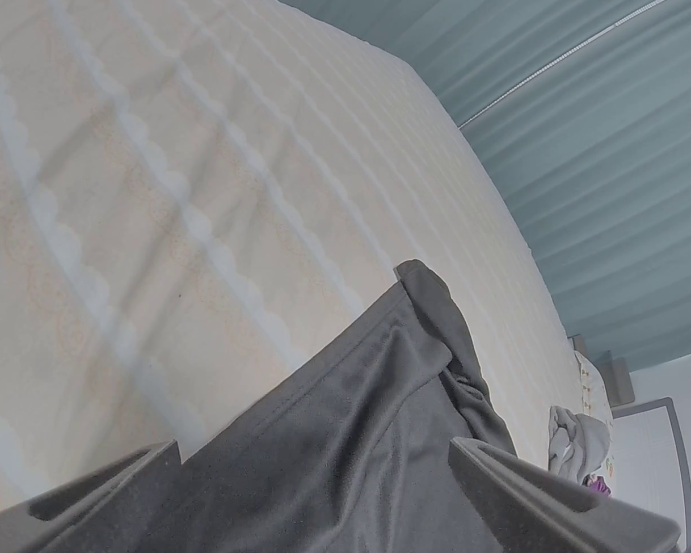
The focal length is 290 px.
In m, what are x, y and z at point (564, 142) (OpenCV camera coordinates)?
(0.999, -0.620, 1.118)

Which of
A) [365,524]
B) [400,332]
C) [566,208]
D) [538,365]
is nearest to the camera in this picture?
[365,524]

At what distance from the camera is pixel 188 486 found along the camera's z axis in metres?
0.103

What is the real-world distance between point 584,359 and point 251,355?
162.2cm

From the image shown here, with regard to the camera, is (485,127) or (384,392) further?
(485,127)

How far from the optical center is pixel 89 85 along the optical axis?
141mm

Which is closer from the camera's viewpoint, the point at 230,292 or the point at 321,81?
the point at 230,292

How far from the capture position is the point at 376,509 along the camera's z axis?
0.165m

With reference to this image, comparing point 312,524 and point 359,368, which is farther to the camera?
point 359,368

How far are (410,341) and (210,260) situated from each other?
178mm

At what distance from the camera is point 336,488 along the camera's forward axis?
15.1cm

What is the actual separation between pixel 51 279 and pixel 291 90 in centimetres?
31.4

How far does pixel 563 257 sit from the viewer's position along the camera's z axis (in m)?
1.323

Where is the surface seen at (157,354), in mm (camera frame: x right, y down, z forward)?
(-92, 37, 124)

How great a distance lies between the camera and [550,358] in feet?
2.348

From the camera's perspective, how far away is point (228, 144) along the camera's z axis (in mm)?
210

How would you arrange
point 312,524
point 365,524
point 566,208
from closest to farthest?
point 312,524 → point 365,524 → point 566,208

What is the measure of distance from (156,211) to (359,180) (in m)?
0.224

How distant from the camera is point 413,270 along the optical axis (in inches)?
11.67

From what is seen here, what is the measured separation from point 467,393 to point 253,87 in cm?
37.9

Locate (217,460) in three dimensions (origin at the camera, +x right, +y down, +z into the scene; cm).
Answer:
(-6.1, 8.9, 11.8)

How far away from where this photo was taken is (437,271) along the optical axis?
1.198 ft

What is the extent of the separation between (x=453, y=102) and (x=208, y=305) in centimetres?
153.2
